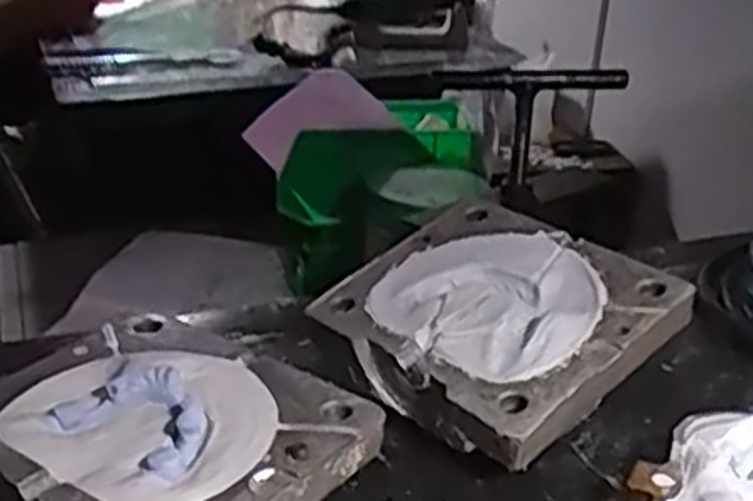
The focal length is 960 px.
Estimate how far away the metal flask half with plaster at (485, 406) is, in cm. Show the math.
Endpoints: (307, 313), (693, 287)
Actual size: about 16.9 cm
Apparent size = sqrt((693 - 307)^2 + (313 - 287)^2) = 387 px
Distance = focal length * actual size / apparent size = 960 * 16.9 / 387 = 41.9 cm
